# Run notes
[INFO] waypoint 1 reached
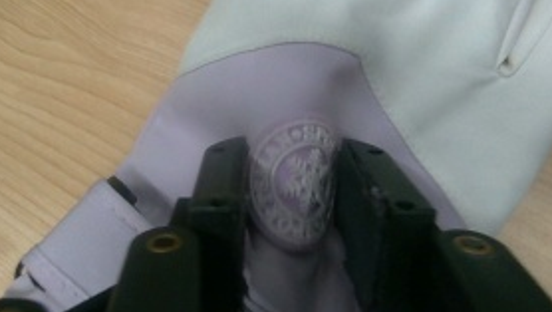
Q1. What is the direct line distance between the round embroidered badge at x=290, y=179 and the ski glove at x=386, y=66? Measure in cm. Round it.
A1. 4 cm.

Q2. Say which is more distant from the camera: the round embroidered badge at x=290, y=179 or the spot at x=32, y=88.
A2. The spot at x=32, y=88.

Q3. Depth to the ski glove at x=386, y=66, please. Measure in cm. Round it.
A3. 11 cm.

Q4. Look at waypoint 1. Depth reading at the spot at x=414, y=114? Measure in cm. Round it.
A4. 11 cm.

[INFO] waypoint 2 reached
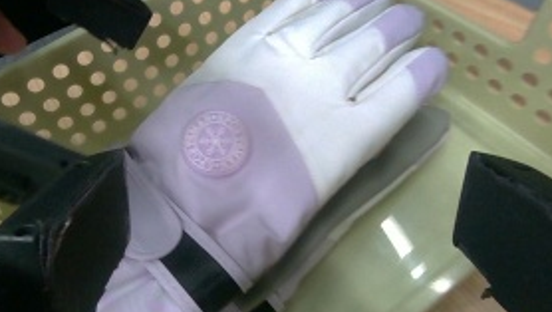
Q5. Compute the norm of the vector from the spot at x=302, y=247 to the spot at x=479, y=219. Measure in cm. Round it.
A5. 11 cm.

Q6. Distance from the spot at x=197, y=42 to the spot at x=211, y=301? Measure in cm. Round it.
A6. 17 cm.

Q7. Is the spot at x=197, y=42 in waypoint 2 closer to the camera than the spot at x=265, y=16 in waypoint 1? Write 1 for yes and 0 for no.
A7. 0

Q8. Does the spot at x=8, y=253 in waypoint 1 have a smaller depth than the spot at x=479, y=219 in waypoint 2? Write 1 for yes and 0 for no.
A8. 0

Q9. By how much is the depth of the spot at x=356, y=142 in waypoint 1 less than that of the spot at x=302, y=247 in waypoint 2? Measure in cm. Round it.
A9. 10 cm.

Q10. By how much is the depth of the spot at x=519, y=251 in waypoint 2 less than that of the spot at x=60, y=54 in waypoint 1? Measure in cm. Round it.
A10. 12 cm.

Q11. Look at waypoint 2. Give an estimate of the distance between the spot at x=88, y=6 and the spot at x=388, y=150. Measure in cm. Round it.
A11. 16 cm.

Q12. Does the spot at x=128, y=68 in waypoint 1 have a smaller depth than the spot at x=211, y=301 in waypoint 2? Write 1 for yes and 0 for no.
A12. 0

